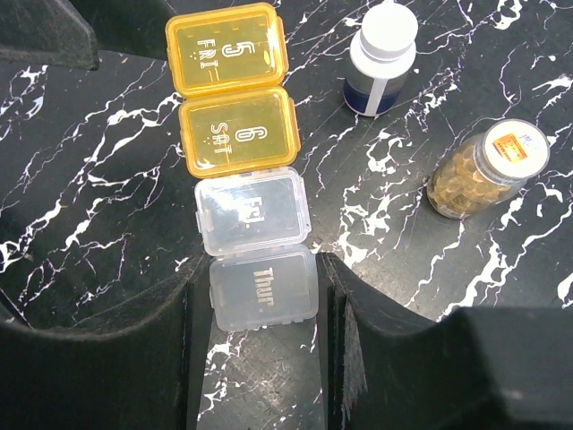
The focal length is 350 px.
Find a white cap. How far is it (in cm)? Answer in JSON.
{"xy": [389, 31], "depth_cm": 24.4}
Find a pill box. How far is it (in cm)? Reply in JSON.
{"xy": [231, 48], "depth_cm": 12.3}
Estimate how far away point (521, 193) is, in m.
0.301
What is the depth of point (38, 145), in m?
0.342
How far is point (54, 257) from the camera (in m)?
0.317
